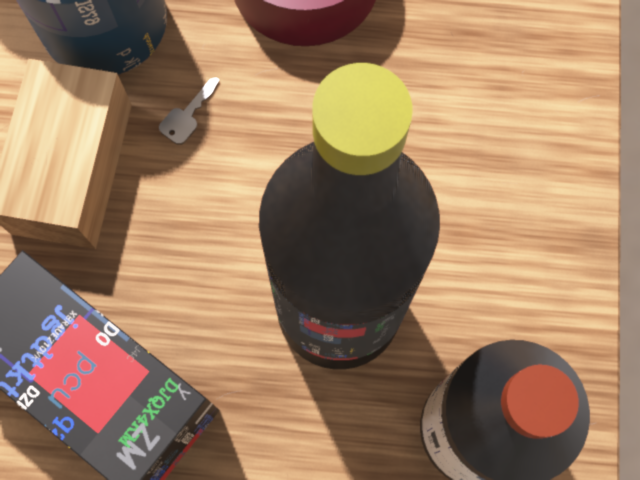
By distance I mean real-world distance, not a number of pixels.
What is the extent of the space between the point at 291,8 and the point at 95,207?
0.17 metres

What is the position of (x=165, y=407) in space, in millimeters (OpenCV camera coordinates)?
(-80, 87, 484)

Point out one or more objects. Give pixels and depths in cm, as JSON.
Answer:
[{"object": "block", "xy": [62, 153], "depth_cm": 54.4}, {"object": "bottle", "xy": [506, 415], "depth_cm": 39.6}]

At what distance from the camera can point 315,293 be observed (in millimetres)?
375

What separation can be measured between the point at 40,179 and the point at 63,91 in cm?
5.6

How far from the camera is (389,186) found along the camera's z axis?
1.035 ft

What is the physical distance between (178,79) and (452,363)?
0.25m

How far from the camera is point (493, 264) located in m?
0.58

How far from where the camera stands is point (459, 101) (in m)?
0.60

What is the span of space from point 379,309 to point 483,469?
0.10 meters

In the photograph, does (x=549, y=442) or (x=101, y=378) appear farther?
(x=101, y=378)

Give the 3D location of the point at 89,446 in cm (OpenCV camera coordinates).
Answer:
(-11.9, 10.6, 47.8)

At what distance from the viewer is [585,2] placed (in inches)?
24.57

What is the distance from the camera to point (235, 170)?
1.940ft

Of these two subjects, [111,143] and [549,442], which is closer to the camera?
[549,442]

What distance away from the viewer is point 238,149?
0.59 metres

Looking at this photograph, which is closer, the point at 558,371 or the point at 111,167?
the point at 558,371

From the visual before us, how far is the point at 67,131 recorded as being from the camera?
1.797 ft
